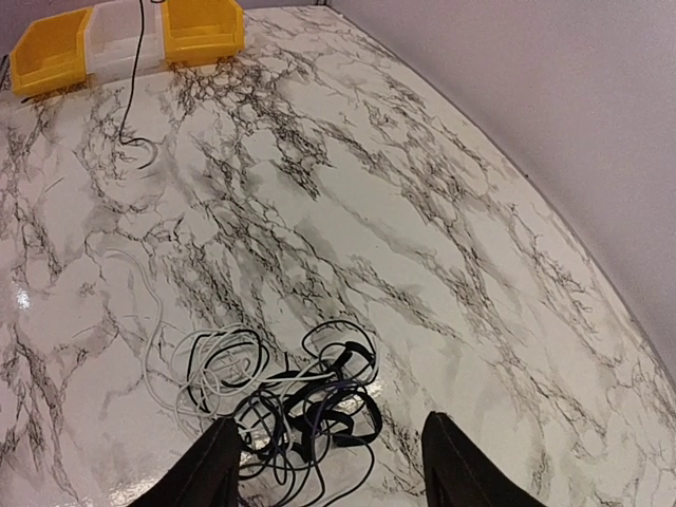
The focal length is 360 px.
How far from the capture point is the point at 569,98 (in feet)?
1.280

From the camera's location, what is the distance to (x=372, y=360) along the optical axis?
0.266 meters

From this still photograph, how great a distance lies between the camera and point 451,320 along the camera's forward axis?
1.047 feet

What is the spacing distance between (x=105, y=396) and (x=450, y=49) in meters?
0.664

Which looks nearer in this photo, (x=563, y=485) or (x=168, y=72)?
(x=563, y=485)

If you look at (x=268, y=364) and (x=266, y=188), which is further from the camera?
(x=266, y=188)

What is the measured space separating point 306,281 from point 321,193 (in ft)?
0.345

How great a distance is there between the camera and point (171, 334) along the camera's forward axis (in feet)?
0.865

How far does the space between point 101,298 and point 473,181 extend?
0.437 m

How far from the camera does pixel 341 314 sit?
303mm

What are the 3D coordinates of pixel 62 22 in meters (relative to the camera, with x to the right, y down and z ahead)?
(-0.457, -0.391, 0.421)

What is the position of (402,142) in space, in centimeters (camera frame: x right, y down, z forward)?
(9.6, -14.2, 45.7)

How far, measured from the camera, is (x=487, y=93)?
0.508 meters

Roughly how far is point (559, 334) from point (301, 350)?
276 mm

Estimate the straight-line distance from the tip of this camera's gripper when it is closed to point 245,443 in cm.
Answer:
17.2

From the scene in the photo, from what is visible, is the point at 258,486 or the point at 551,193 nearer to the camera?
the point at 258,486

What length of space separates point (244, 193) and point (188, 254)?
8.7 centimetres

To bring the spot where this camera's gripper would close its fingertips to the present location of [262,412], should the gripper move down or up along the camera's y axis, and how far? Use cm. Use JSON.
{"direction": "down", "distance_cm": 6.6}

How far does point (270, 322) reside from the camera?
28.7cm

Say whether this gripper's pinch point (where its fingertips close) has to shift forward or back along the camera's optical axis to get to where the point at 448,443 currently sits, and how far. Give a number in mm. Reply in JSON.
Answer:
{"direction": "back", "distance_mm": 19}

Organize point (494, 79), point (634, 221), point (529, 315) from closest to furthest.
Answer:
point (529, 315) → point (634, 221) → point (494, 79)

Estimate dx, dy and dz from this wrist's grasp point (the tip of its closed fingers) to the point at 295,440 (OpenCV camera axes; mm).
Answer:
(-25, 83, 141)

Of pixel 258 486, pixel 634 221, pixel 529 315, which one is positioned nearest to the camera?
pixel 258 486

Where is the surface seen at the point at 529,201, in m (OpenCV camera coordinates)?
(0.275, -0.068, 0.447)

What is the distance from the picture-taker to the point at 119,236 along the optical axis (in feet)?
0.987

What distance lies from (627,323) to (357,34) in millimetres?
693

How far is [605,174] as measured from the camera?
1.254 ft
